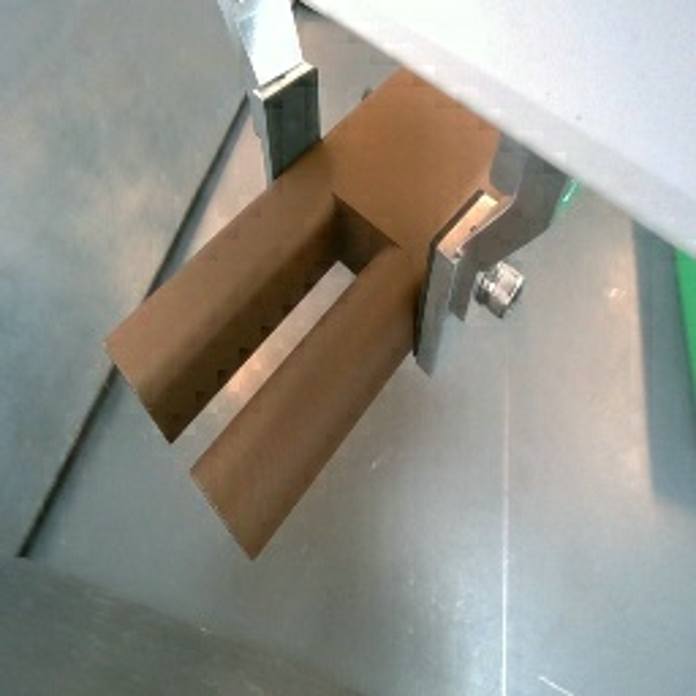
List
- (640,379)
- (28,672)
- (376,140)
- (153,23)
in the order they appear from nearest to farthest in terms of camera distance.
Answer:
(28,672)
(376,140)
(640,379)
(153,23)

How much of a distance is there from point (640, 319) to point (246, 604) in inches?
11.53

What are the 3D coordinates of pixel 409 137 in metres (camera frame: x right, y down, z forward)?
(0.035, -0.081, 0.216)

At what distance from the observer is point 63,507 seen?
0.784 feet

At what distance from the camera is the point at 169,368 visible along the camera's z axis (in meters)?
0.167

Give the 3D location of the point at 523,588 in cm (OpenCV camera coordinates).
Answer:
(9.5, 9.4, 21.8)

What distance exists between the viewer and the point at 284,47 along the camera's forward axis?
0.629 ft

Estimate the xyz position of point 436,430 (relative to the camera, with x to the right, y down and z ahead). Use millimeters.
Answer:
(59, 38, 259)

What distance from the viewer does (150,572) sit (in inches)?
8.80

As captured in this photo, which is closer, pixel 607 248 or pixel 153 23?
pixel 607 248

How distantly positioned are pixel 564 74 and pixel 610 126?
1.2 cm

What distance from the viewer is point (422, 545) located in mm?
229

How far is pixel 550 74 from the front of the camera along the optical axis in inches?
3.35

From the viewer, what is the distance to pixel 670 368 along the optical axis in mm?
276

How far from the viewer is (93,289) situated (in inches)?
10.73

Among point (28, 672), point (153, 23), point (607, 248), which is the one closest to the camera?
point (28, 672)

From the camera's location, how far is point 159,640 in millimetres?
193

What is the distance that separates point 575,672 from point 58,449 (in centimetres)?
28.7

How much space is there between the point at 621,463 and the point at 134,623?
0.891 ft

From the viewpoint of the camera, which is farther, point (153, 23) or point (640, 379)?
point (153, 23)

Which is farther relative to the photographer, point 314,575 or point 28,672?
point 314,575

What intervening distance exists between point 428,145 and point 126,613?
0.746 feet

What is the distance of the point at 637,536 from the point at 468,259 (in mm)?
173
